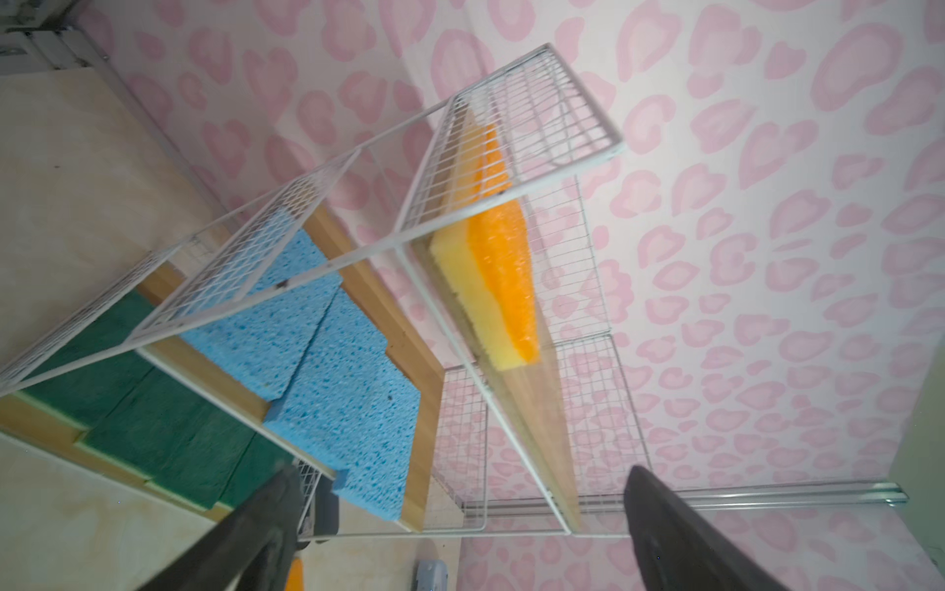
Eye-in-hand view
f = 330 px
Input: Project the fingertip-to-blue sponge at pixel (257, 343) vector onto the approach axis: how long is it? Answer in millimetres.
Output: 121 mm.
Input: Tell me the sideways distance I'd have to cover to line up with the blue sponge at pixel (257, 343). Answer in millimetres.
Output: 130 mm left.
